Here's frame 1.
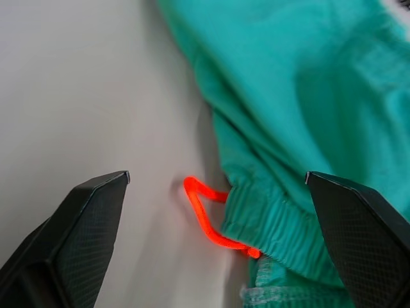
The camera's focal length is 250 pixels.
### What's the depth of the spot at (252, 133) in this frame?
14.4 cm

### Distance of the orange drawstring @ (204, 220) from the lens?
13.0 cm

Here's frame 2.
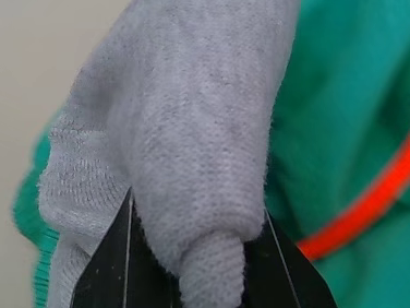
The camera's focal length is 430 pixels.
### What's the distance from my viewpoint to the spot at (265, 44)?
8.3 cm

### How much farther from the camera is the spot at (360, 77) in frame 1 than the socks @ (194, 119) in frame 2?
11.0 cm

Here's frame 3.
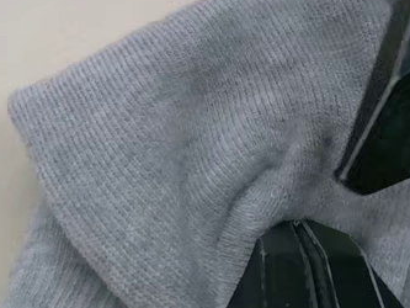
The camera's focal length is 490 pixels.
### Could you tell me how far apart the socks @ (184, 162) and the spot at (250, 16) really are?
3.3 cm

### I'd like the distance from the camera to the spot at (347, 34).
9.9 cm

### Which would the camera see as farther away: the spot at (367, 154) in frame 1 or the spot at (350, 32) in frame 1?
the spot at (350, 32) in frame 1

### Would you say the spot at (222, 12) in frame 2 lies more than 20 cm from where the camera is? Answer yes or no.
no

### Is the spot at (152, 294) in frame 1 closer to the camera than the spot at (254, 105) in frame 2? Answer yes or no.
no

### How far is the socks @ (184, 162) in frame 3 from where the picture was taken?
9.2 cm

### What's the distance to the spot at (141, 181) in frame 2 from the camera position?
6.6 cm

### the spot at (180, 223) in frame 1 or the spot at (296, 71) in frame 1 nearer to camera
the spot at (180, 223) in frame 1

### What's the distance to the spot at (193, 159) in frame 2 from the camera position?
6.2 cm

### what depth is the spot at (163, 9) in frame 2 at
8.8 cm

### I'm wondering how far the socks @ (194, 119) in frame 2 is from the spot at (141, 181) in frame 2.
1.3 cm

